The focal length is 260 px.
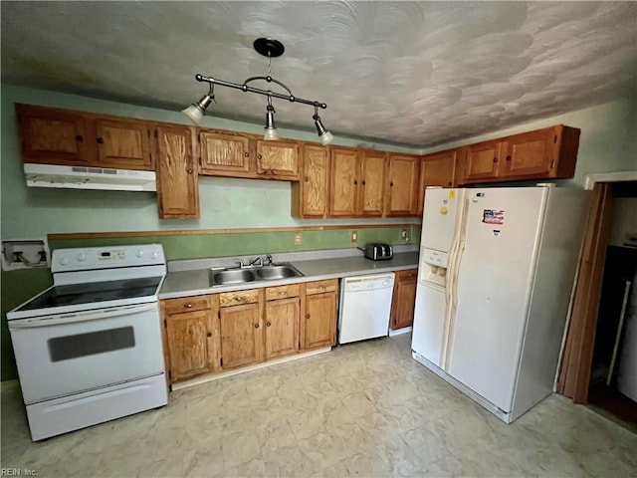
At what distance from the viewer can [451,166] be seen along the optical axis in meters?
2.87

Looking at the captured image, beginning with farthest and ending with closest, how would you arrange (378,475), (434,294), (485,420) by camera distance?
(434,294), (485,420), (378,475)

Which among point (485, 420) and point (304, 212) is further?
point (304, 212)

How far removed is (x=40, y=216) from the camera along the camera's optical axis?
207 centimetres

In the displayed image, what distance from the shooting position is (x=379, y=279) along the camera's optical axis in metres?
2.84

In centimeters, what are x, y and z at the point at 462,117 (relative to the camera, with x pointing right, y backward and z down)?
(129, -231, -110)

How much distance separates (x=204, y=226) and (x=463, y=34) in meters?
2.46

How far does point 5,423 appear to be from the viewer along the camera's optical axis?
183 cm

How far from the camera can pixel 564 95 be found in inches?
71.9

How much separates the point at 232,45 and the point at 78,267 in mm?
2119

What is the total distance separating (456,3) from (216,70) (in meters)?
1.30

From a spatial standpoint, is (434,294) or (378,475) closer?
(378,475)

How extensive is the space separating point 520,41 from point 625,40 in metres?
0.48

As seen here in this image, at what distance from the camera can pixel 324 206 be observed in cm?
285

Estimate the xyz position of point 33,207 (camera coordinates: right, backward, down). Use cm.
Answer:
(-228, -205, -25)

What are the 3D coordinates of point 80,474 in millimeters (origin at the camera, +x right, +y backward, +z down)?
(-1424, -1533, 1407)

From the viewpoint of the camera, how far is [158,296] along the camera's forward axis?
1.96 metres

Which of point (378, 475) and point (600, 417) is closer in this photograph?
point (378, 475)

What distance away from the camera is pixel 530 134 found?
214 centimetres

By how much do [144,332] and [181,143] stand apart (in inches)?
60.0

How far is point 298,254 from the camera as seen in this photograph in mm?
3074

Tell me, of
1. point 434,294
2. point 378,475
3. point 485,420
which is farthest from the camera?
point 434,294

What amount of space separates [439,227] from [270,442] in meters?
2.19
